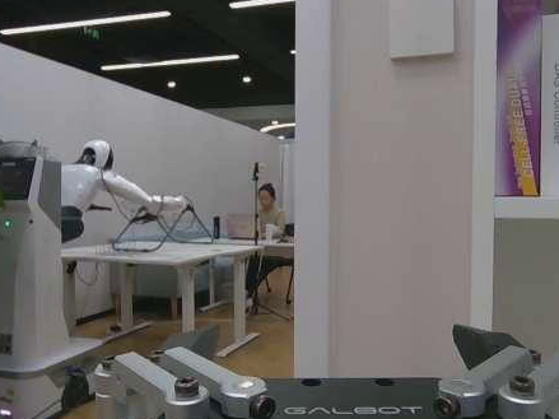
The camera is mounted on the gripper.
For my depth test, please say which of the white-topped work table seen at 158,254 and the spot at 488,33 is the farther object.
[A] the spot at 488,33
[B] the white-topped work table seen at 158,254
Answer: [B] the white-topped work table seen at 158,254
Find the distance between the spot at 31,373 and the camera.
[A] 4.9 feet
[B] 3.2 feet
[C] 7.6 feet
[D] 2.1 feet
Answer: [C] 7.6 feet
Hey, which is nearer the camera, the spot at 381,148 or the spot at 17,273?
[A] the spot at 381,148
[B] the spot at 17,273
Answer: [A] the spot at 381,148
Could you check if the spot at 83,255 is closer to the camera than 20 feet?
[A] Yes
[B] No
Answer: [A] Yes
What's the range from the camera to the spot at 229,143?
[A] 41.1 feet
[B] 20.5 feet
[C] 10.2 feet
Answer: [B] 20.5 feet
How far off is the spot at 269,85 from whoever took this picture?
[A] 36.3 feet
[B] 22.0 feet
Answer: [B] 22.0 feet
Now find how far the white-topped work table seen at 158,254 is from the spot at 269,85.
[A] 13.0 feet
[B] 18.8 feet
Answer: [A] 13.0 feet
